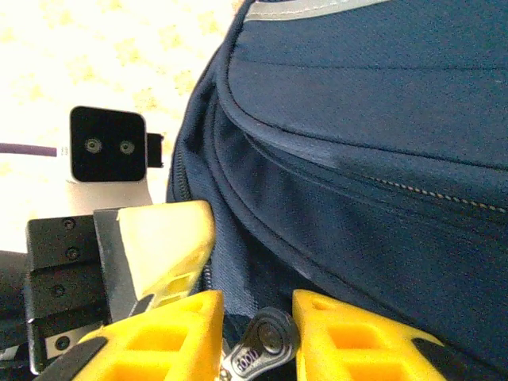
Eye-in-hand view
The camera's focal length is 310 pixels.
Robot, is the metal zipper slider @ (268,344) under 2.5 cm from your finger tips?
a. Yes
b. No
a. Yes
